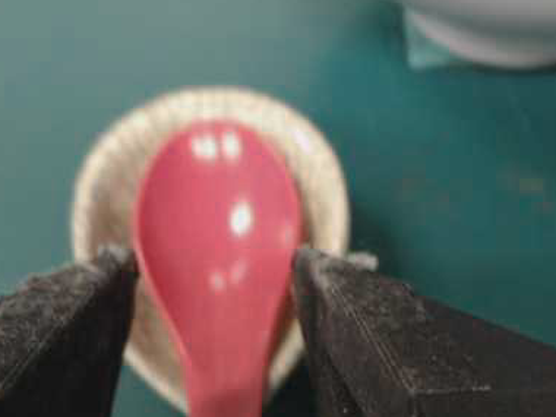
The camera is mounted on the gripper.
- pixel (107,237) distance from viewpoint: 22.5 cm
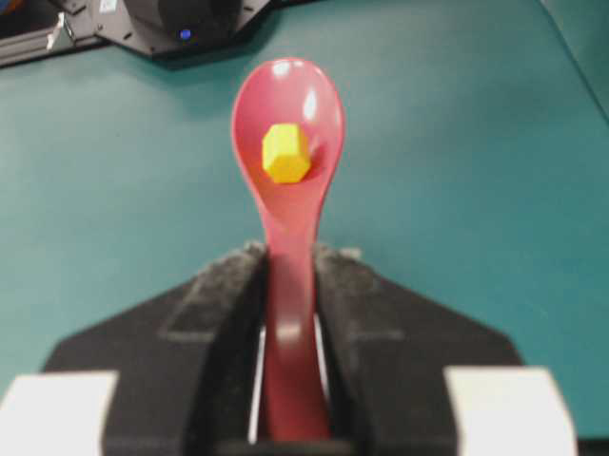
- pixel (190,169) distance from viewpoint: 54.7 cm
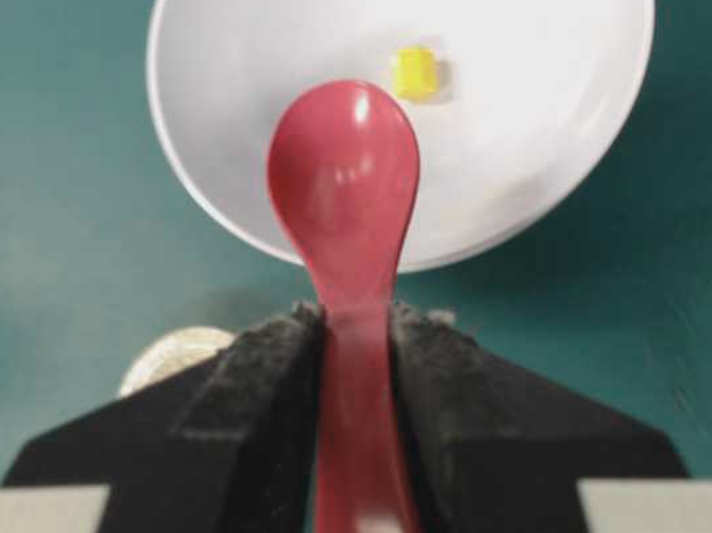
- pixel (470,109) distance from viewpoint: 30.8 cm
